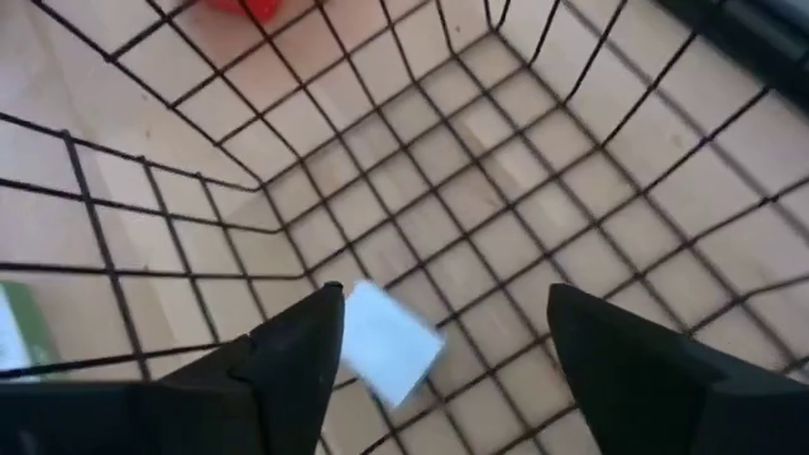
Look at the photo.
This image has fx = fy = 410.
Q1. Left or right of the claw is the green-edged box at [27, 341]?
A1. left

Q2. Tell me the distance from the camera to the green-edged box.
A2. about 218 millimetres

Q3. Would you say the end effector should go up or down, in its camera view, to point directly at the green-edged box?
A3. down

